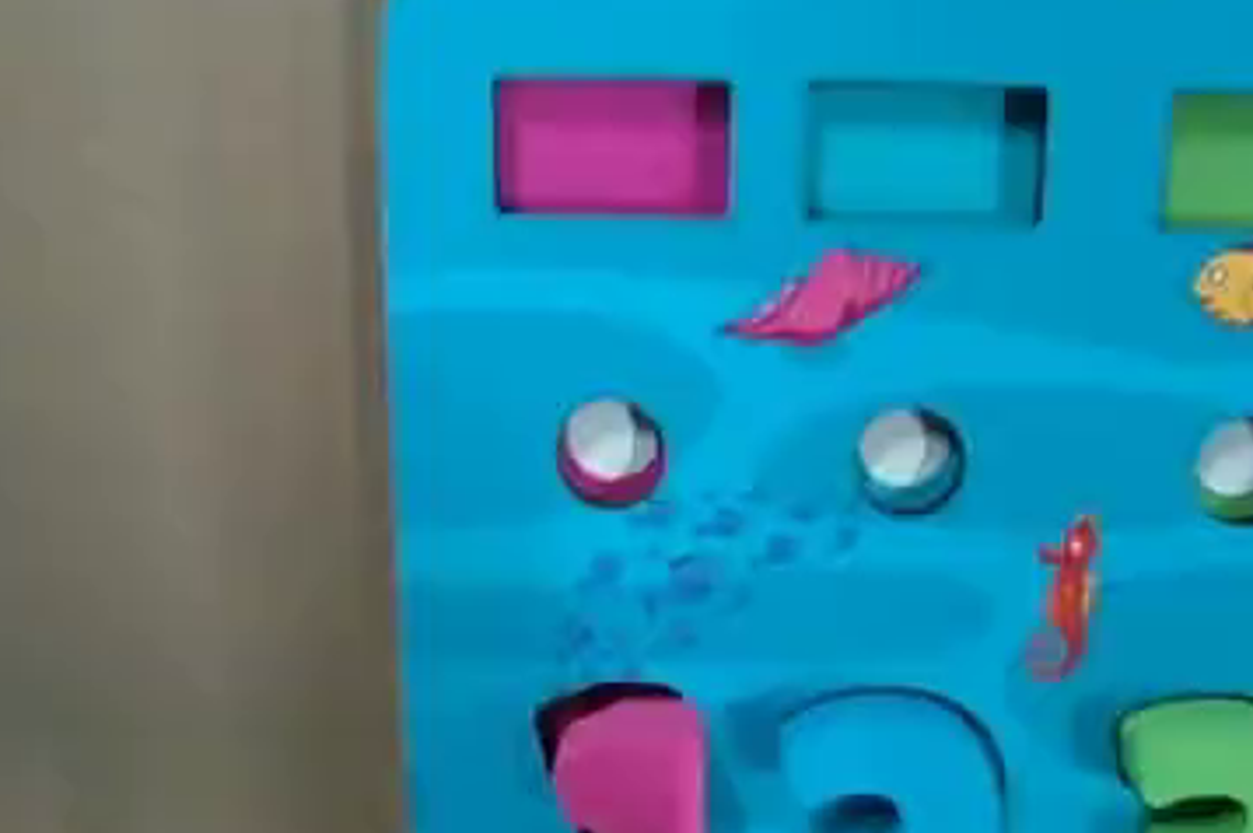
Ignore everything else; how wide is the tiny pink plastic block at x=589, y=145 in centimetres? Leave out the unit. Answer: 1.3
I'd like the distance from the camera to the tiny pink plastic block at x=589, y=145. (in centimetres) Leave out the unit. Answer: 14.4
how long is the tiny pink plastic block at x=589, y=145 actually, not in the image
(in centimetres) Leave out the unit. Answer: 2.5
